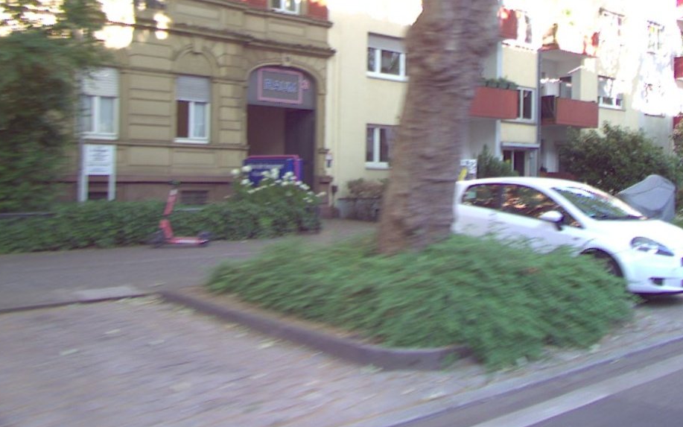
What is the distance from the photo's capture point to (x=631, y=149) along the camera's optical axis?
26660 millimetres

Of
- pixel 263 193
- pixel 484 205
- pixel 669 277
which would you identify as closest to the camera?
pixel 669 277

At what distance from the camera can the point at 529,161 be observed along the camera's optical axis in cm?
2867

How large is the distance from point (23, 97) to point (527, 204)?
8.40m

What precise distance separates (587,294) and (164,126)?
1258 centimetres

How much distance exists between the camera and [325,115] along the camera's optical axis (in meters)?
21.2

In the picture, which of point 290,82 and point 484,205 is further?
point 290,82

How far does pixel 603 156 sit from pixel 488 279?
2150cm

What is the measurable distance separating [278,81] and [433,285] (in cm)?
1455

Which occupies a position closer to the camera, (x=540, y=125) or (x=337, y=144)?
(x=337, y=144)

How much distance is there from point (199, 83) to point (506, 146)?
13.3 metres

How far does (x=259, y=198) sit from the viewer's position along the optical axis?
52.0 feet

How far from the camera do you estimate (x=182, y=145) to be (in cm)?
1793

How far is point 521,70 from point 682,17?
13517 mm

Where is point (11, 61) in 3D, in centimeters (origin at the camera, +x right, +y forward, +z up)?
(-492, 1079, 217)

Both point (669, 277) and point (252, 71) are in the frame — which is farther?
point (252, 71)

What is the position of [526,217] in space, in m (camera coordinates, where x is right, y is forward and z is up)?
(2.50, 10.06, -0.06)

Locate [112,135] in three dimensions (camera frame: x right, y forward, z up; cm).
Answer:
(-534, 1702, 173)

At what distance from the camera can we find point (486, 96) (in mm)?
24926

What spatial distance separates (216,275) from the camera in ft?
28.3

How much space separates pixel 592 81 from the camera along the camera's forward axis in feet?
101

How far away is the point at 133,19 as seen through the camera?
16.8 m

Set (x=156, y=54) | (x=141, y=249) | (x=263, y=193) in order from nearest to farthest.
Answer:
(x=141, y=249)
(x=263, y=193)
(x=156, y=54)
